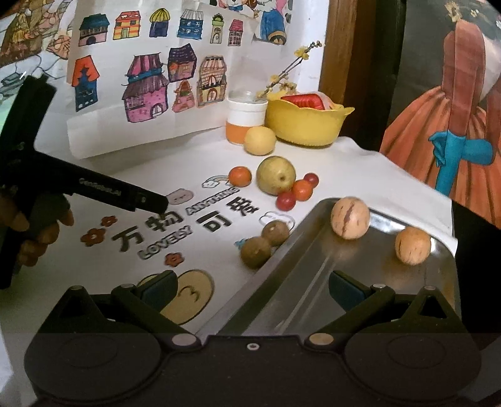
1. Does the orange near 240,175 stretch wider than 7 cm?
no
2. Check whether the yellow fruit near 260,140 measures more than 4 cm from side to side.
yes
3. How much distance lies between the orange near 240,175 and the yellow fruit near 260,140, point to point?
The distance separating the orange near 240,175 and the yellow fruit near 260,140 is roughly 12.1 cm.
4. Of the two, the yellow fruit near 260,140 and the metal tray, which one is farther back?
In this photo, of the yellow fruit near 260,140 and the metal tray, the more distant one is the yellow fruit.
